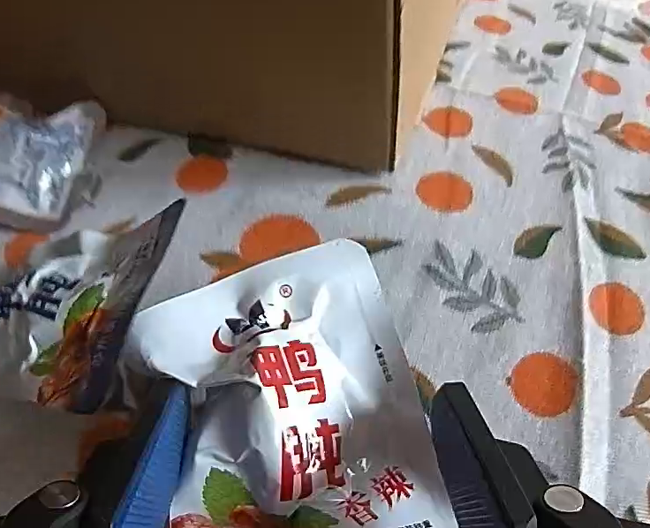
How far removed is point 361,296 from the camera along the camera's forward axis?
0.437 feet

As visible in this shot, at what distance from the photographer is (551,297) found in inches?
6.46

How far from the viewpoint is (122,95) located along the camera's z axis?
0.696 feet

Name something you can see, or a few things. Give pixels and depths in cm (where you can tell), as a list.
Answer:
- bed cover (633, 231): 17.7 cm
- clear-fronted pack (15, 169)
- silver foil packet (315, 443): 11.0 cm

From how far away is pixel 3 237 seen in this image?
195mm

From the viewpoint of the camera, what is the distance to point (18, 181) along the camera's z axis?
0.20m

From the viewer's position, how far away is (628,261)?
17.0cm

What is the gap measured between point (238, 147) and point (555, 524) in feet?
0.60

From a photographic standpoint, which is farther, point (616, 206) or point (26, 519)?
point (616, 206)

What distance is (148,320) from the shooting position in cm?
12.1

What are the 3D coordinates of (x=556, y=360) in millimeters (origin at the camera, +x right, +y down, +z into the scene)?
(69, 29, 151)

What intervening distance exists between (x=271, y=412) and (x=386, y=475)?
0.094 feet

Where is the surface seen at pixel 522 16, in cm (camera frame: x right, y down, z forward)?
(11.4, -14.1, 27.4)

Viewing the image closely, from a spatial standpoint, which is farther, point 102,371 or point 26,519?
point 102,371

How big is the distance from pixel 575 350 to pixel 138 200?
0.17 meters

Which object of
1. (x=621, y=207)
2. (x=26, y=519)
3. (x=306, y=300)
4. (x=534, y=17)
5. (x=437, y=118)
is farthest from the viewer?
(x=534, y=17)

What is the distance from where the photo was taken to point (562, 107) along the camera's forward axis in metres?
0.22

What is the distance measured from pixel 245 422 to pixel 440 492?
4.5 cm
